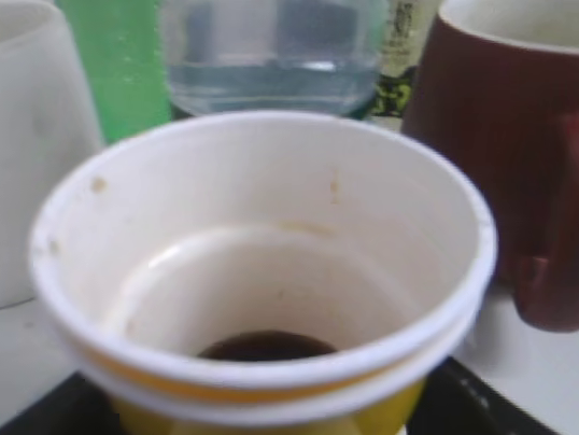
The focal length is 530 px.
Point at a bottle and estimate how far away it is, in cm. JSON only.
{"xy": [237, 54], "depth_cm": 12.1}
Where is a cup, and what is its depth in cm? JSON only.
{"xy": [212, 228], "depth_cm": 11.0}
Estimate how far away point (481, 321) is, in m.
0.170
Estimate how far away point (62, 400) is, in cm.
9.1
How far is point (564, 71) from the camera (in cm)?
14.3
